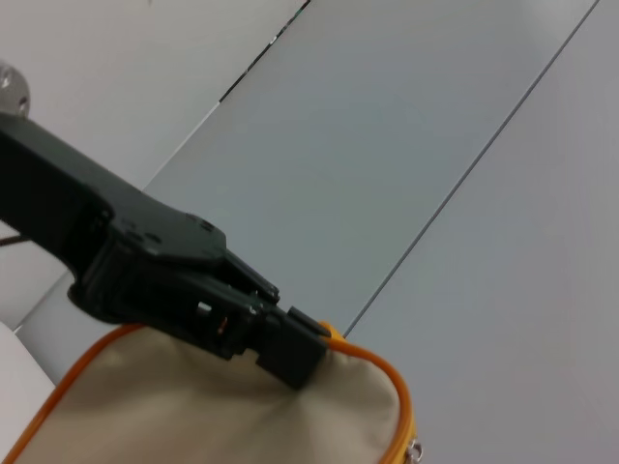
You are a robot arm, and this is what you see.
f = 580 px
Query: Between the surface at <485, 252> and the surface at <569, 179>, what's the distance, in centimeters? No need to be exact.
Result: 10 cm.
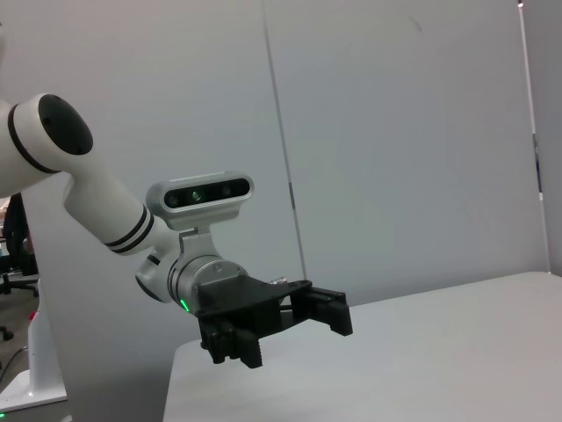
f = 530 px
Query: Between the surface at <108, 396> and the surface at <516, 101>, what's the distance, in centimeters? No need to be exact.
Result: 79 cm.
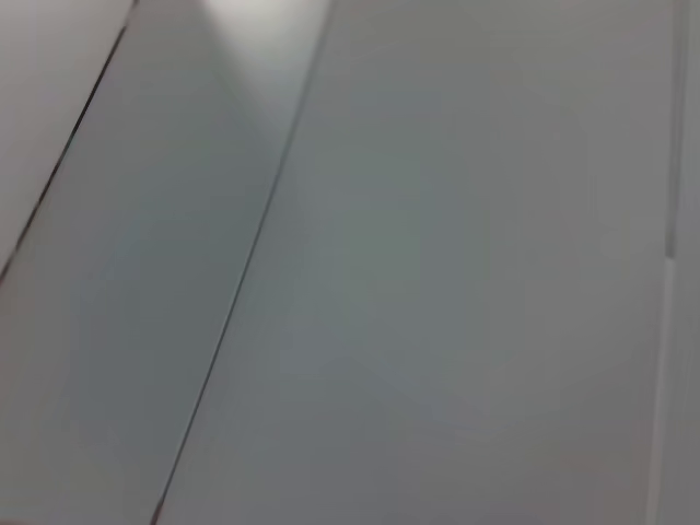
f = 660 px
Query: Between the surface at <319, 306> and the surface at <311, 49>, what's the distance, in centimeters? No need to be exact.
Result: 32 cm.
